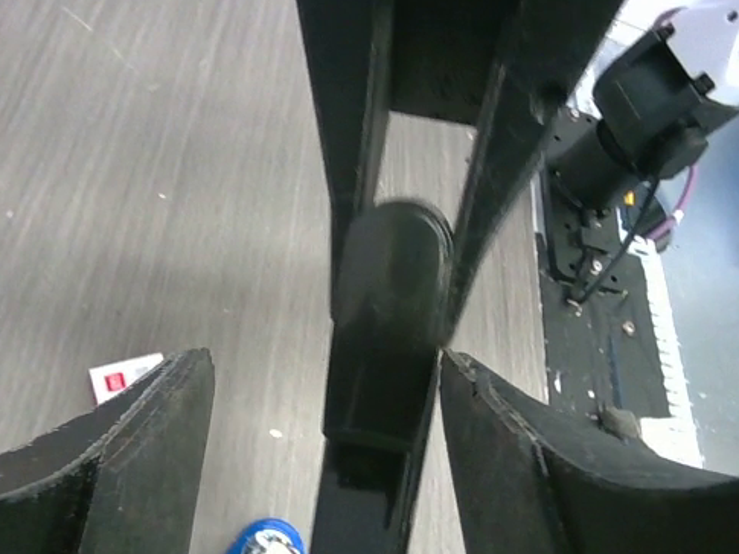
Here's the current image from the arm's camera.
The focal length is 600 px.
The range from the camera to the spot at pixel x=308, y=516 is 32.8 cm.
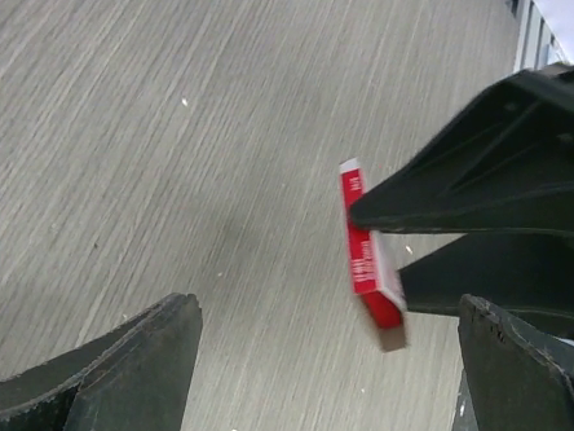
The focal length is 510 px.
The range from the camera to the spot at pixel x=252, y=62 is 30.8 cm.
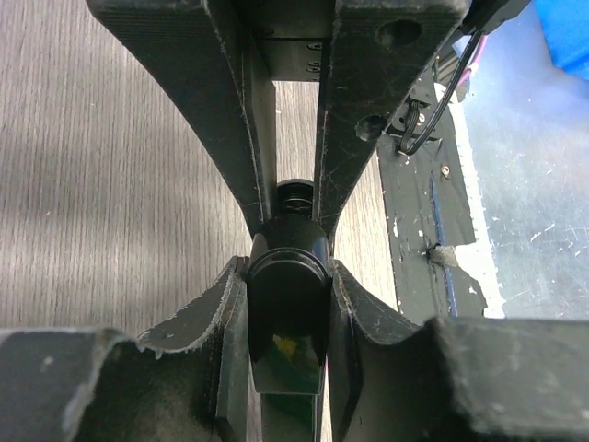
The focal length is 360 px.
The range from the camera to the spot at pixel x=306, y=162 is 27.4 cm.
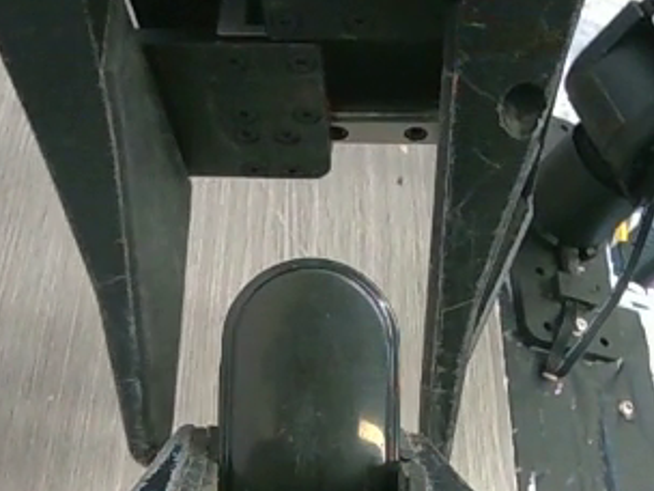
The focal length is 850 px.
The range from the camera to the spot at pixel x=76, y=136 is 16.1 cm.
